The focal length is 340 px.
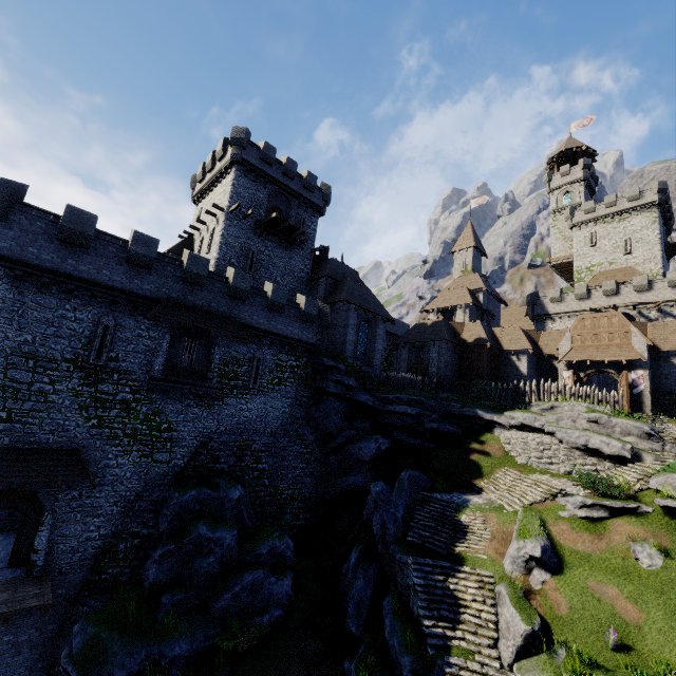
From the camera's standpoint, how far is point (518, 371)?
116 feet

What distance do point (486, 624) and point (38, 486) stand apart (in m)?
21.2

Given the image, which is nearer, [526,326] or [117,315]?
[117,315]

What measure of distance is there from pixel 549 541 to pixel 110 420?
23694 mm

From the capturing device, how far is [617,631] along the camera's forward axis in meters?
13.1

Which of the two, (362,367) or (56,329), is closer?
(56,329)

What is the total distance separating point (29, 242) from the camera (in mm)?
16141

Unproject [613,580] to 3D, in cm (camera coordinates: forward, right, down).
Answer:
(1448, 1178, 1038)

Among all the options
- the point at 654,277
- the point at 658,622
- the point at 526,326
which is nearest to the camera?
the point at 658,622

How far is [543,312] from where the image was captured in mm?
48469

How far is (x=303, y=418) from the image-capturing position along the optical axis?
2636 centimetres

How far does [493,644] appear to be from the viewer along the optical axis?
13.9 meters

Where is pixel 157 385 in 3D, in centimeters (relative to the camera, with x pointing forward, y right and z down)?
(1939, -1033, 270)

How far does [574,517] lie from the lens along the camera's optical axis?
1772cm

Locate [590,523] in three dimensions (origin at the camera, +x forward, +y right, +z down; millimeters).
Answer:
(17109, 12805, 9383)

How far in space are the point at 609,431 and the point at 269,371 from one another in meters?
23.8

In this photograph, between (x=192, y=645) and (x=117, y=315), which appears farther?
(x=117, y=315)

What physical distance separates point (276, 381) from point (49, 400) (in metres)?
12.8

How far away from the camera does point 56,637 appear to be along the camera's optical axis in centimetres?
1592

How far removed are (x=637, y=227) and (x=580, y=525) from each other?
4878 cm

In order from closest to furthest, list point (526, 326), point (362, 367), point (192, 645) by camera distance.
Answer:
point (192, 645) → point (362, 367) → point (526, 326)

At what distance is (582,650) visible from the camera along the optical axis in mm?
12758

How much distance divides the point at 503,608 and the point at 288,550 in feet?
38.0
